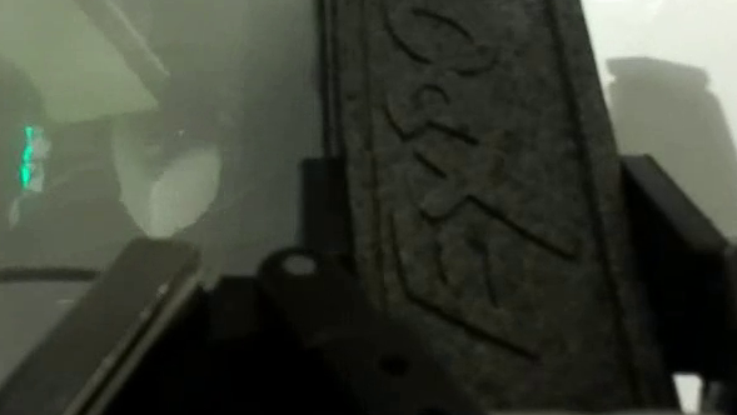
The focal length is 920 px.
Find the real distance, not the image one, between the surface at (416, 166) and the surface at (249, 285). Round it. Don't use digits. Four centimetres.
Find the real distance, not the image one, between the surface at (518, 110) and the surface at (139, 250). Round it. Don't use digits. Seven centimetres.
Find the real distance, not the image one, between the surface at (594, 209) and the surface at (302, 325). Round it. Don't use digits. Six centimetres.
I need to know which of the surface at (139, 250) and the surface at (594, 209) is farther from the camera. The surface at (594, 209).
What's the distance from my viewpoint to the surface at (357, 96)? Round it. Don't use digits. Sixteen centimetres.
Work out how much farther the surface at (416, 166) lies from the camera than the surface at (249, 285) does. Round it. Don't use digits. Three centimetres.
Find the depth of the surface at (302, 325). Round it. Don't use digits. Eleven centimetres.
Report the depth value at the surface at (518, 110). Round it. Don't use digits. Sixteen centimetres.
